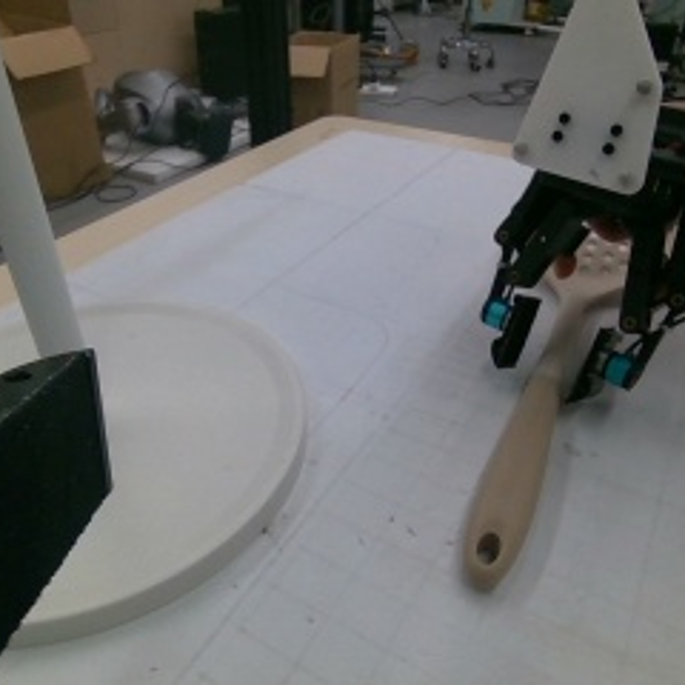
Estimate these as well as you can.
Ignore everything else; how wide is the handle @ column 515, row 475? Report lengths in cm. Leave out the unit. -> 2.3
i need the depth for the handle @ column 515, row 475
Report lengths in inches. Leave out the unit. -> 10.1
